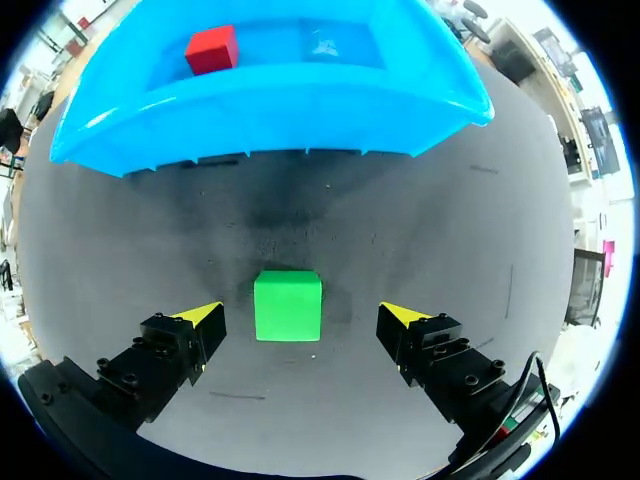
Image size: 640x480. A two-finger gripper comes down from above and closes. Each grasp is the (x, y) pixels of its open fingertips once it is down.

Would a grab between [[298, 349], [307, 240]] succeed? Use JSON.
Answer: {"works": true}

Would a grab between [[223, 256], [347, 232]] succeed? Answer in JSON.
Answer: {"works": false, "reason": "slips"}

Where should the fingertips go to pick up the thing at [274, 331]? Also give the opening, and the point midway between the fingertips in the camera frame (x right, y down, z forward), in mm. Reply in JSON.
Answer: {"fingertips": [[241, 296], [336, 298]], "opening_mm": 52, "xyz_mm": [-11, 35, 110]}

